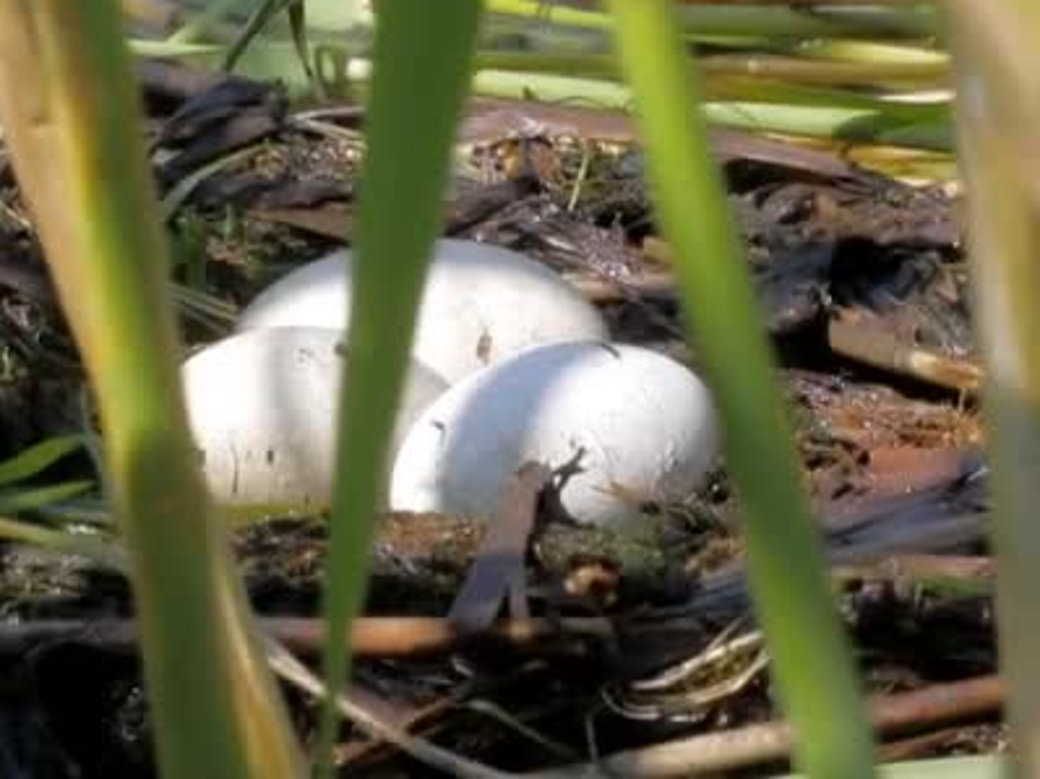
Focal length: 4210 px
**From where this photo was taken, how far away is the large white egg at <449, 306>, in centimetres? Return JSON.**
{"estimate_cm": 62.7}

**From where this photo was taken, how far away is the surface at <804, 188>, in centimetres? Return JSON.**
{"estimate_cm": 69.8}

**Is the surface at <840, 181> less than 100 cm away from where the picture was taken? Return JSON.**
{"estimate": true}

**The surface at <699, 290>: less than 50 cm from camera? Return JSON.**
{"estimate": true}

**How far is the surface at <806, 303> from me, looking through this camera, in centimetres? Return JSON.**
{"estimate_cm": 65.5}

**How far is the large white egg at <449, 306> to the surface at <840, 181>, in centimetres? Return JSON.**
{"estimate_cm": 10.2}

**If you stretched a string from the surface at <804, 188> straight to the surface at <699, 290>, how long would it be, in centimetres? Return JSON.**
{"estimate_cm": 33.0}

